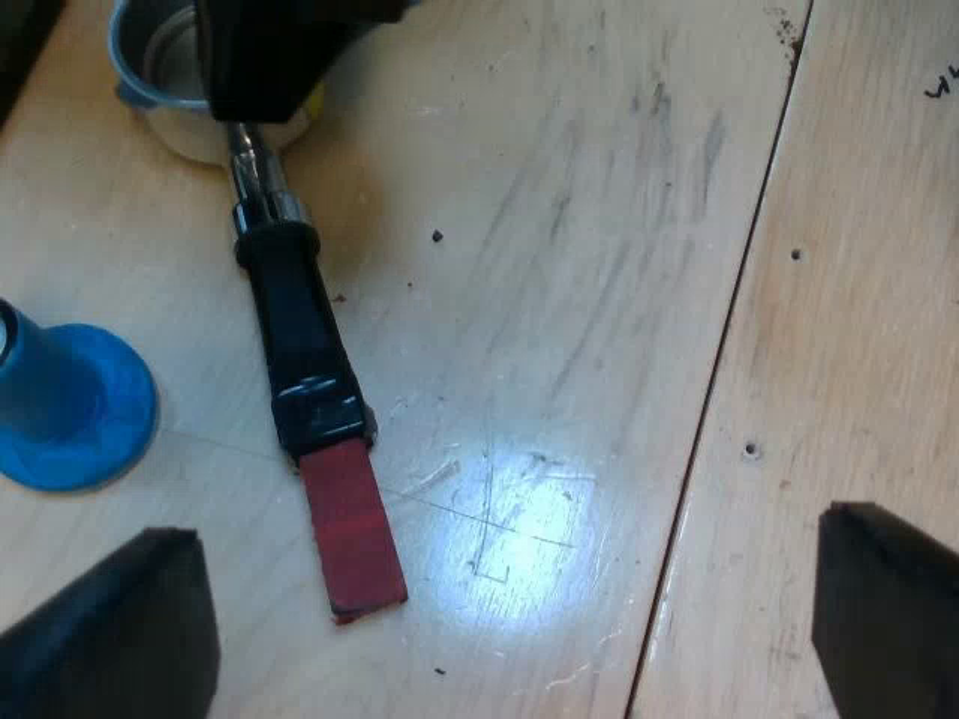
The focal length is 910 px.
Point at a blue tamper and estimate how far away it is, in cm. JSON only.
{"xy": [60, 405], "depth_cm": 24.1}
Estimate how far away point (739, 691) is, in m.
0.268
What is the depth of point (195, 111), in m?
0.266
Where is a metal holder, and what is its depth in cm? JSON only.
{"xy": [300, 345], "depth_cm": 26.4}
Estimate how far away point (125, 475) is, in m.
0.274
